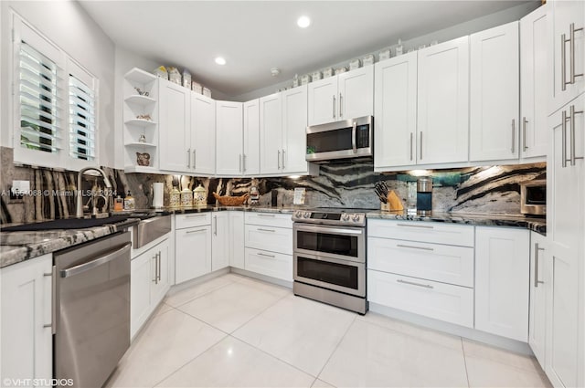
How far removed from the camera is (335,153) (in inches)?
103

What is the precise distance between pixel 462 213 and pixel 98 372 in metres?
2.89

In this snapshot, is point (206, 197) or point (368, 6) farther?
point (206, 197)

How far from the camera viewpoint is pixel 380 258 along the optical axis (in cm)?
211

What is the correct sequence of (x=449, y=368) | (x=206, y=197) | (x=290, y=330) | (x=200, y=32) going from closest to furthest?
1. (x=449, y=368)
2. (x=290, y=330)
3. (x=200, y=32)
4. (x=206, y=197)

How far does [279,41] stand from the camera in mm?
2535

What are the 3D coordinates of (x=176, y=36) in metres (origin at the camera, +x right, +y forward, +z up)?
(-1.22, 2.45, 1.66)

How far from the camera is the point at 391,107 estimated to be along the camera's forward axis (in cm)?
234

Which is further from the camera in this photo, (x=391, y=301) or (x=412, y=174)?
(x=412, y=174)

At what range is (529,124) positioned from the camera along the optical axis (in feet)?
5.74

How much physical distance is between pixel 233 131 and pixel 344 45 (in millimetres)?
1829

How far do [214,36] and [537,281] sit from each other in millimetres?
3363

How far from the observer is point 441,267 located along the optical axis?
72.6 inches

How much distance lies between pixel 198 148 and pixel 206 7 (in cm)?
159

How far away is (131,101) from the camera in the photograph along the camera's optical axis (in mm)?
2664

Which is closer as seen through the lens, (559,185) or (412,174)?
(559,185)

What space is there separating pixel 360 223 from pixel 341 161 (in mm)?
933

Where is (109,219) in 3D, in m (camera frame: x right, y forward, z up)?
(-1.22, 1.54, -0.17)

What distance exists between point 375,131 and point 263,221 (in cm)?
164

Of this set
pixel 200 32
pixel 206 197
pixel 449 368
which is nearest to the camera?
pixel 449 368

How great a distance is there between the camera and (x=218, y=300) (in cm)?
238

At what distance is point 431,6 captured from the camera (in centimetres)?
204

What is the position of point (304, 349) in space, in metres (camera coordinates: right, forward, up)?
(0.09, 1.66, -1.11)
